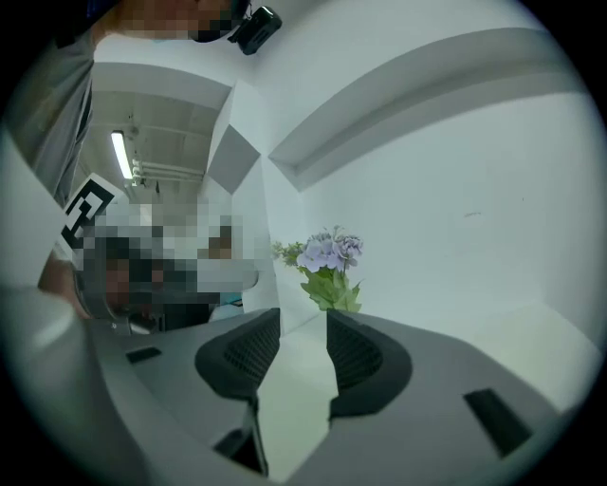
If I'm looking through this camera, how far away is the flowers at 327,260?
Its depth is about 18.8 cm.

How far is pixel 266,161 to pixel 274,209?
Roughly 21.4 cm in a straight line.

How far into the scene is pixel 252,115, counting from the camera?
It's roughly 53.8 cm from the lens.

